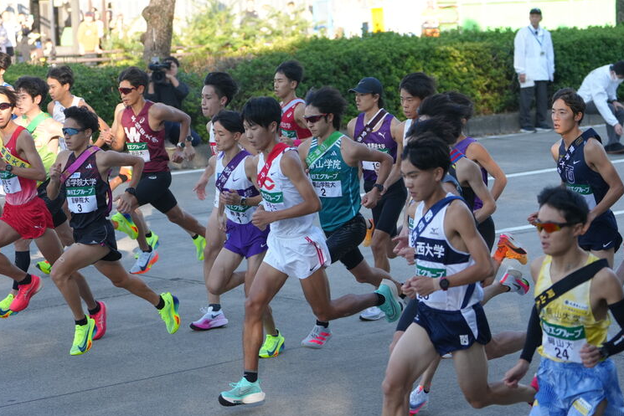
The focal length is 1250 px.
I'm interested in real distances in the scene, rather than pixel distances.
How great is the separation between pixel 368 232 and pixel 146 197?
1.95m

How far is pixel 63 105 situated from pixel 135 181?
1.75 m

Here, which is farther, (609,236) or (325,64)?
(325,64)

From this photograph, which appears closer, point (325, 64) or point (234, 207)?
point (234, 207)

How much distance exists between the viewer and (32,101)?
9523 millimetres

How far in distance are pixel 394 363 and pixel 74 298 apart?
10.4ft

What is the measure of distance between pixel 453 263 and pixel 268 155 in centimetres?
194

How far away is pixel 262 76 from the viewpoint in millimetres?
18084

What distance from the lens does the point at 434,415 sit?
6645 millimetres

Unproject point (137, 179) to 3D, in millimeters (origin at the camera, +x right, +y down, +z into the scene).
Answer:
(-1239, -203, 8914)

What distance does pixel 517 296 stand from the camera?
31.1 feet

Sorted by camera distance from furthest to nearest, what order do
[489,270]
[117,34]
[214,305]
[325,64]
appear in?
[117,34] > [325,64] > [214,305] > [489,270]

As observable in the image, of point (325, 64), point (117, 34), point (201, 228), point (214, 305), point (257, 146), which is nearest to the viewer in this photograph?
point (257, 146)

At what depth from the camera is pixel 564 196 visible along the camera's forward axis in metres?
4.87

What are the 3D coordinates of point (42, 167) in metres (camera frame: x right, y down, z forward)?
(-1.88, -0.28, 8.73)

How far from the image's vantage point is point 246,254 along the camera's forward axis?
795 centimetres

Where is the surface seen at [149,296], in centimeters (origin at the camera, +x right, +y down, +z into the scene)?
(-107, 59, 831)

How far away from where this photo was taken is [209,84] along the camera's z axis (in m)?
9.11

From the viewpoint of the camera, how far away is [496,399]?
18.0ft

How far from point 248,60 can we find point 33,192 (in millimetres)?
10096

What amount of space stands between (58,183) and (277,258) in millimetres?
2136

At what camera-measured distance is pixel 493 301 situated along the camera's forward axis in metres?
9.38

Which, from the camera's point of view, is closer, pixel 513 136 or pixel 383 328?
pixel 383 328
